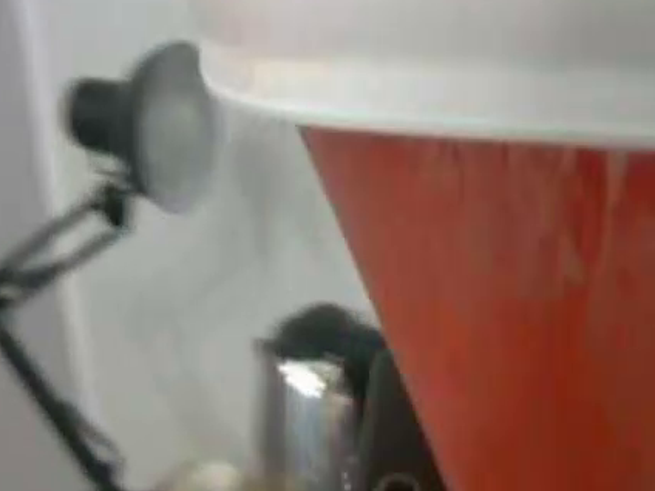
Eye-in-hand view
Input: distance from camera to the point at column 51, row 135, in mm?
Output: The depth is 1198 millimeters.
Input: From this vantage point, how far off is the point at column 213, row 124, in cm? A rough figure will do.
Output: Its depth is about 77 centimeters.
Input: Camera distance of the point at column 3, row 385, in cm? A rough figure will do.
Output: Around 125 centimeters.
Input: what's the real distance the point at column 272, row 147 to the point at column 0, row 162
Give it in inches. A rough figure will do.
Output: My estimate is 21 inches.
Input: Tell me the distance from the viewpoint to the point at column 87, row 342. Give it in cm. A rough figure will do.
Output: I'd say 128 centimeters.
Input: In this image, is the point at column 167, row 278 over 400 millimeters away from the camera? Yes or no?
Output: yes
